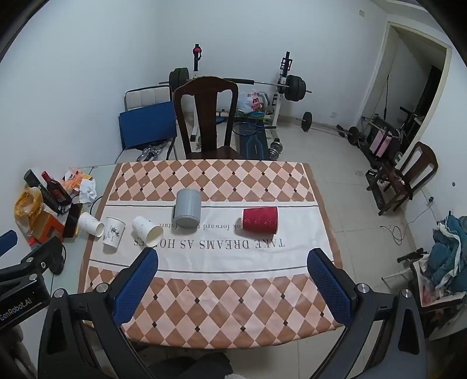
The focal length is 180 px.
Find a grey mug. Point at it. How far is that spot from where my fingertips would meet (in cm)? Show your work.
Where the fingertips would meet: at (233, 247), depth ≈ 12.9 cm
Grey mug: at (187, 212), depth ≈ 50.5 cm
Forward = object depth − fingertip depth = 50.5 − 12.9 = 37.6 cm
Right of the fingertips ≈ -13.1 cm
Down from the fingertips ≈ 0.5 cm
Straight-line distance = √(forward² + right² + down²) = √(37.6² + (-13.1)² + 0.5²) = 39.8 cm
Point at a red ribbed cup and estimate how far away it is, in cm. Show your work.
Location: (258, 220)
Opposite edges: (242, 220), (277, 220)
Span in the image = 277 − 242 = 35 px
True span ≈ 10.3 cm
Distance = focal length × true span ÷ span in the image = 180 × 10.3 ÷ 35 = 53.0 cm
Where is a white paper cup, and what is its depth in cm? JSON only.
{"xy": [114, 226], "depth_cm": 47.1}
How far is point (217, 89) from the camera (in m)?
0.992
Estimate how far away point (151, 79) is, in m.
1.526
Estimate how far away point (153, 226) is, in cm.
47.7
